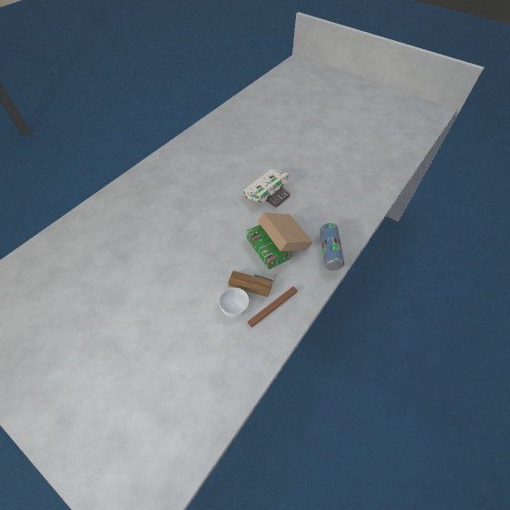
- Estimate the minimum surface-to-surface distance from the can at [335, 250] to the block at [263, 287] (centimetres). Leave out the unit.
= 15.1
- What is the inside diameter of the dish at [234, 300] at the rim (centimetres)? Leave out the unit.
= 7.2
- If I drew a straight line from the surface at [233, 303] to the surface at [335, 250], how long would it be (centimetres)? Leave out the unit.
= 30.7
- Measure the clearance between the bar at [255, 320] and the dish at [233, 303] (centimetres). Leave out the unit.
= 2.4
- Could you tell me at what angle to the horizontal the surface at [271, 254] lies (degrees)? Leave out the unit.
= 1
